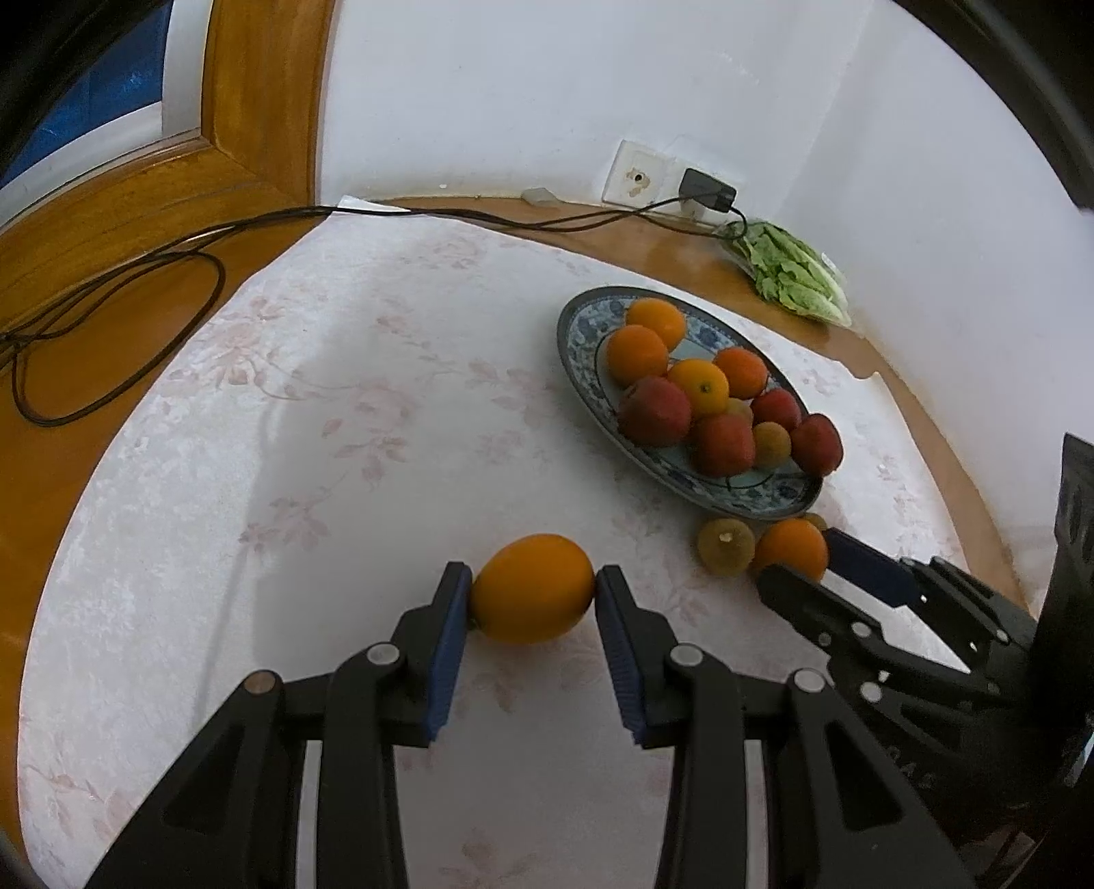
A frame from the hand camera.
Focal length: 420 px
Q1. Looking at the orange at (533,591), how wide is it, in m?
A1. I'd say 0.037 m.

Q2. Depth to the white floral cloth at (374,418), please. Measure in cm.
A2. 16.4 cm from the camera.

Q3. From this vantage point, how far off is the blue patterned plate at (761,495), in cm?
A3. Somewhere near 18.9 cm.

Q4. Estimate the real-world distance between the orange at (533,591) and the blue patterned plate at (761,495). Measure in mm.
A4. I get 141 mm.

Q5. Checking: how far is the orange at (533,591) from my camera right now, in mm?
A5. Its depth is about 109 mm.

